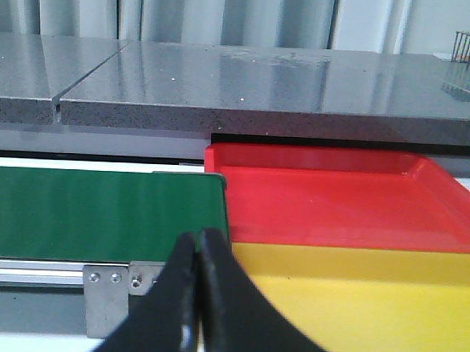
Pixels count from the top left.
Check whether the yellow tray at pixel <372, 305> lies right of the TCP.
Yes.
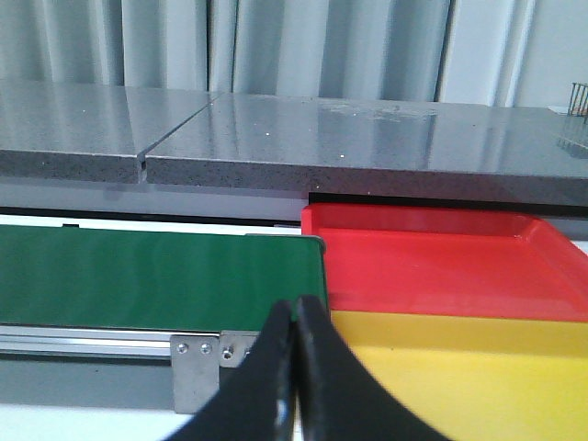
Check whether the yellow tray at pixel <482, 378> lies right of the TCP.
Yes.
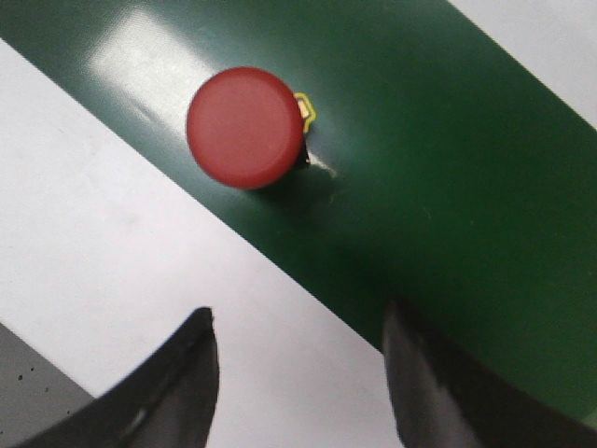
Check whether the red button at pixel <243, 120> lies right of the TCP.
No.
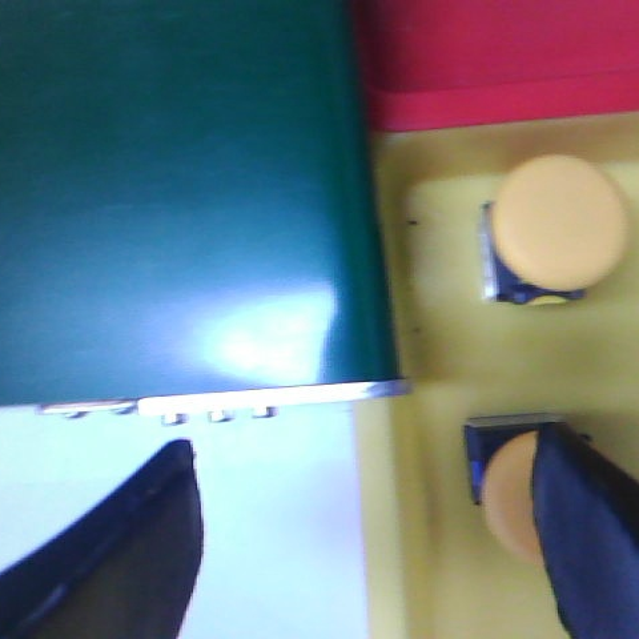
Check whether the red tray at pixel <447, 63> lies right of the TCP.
Yes.
